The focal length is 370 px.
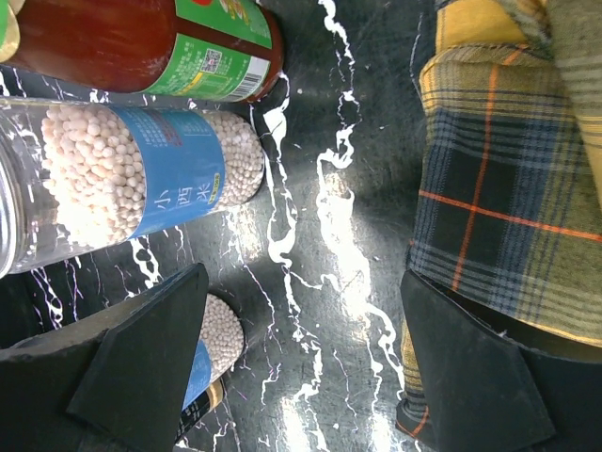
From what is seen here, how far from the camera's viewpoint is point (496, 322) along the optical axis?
0.293 ft

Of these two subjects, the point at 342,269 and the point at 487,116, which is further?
the point at 342,269

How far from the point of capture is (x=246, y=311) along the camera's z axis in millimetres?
257

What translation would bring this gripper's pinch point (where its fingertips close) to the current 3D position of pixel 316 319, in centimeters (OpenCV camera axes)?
(0.9, 3.7, 8.4)

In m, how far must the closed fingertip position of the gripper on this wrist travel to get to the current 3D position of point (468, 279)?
0.072

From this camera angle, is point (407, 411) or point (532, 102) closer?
point (532, 102)

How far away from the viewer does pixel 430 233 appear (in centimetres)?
16.2

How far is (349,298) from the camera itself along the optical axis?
8.61 inches

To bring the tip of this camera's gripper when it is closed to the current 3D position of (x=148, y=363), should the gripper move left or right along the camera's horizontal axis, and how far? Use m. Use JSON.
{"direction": "left", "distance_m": 0.039}

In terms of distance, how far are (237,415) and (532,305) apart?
233 millimetres

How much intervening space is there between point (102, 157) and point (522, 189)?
157 mm

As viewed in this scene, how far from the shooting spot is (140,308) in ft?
0.319

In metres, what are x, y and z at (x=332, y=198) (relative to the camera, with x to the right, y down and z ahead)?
(0.016, -0.018, 0.208)

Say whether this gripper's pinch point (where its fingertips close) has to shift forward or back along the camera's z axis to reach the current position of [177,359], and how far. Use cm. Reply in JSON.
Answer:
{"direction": "back", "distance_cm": 3.3}

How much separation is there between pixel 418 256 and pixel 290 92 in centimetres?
11.2

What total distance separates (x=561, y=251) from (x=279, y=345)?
0.175 m

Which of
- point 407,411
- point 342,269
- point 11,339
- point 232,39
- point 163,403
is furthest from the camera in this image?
point 11,339

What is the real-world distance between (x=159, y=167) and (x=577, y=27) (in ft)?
0.496

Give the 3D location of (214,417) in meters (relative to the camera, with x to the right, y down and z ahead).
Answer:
(-0.074, 0.155, 0.302)

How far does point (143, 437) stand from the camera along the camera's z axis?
0.093 metres

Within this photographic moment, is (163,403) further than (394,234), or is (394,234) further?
(394,234)

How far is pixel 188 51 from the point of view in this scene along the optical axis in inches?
5.45

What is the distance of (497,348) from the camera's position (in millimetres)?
75

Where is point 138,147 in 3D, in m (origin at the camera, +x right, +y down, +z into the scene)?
(-0.064, -0.032, 0.141)

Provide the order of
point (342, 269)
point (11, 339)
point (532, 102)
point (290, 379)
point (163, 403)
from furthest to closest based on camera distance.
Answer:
point (11, 339), point (290, 379), point (342, 269), point (532, 102), point (163, 403)

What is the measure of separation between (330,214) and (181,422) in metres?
0.176

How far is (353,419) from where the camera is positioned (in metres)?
0.240
